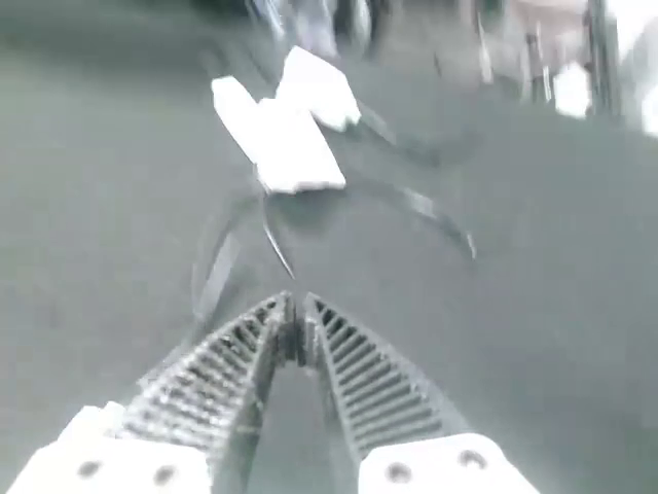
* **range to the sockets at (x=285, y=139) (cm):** 38.8
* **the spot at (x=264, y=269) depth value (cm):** 34.8
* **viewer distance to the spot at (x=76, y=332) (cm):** 32.1
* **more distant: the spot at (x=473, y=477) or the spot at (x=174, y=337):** spot at (x=174, y=337)
